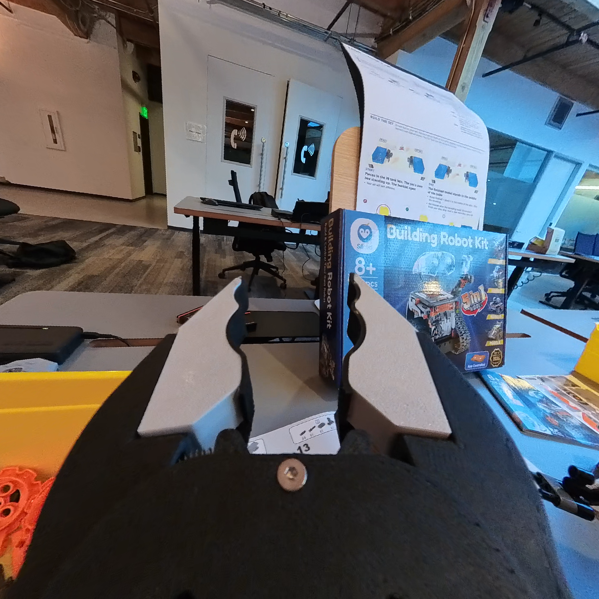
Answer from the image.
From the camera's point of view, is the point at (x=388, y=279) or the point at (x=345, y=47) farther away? the point at (x=345, y=47)
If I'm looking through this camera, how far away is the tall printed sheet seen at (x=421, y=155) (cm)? 43.0 cm
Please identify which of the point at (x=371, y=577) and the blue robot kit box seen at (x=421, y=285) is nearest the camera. the point at (x=371, y=577)
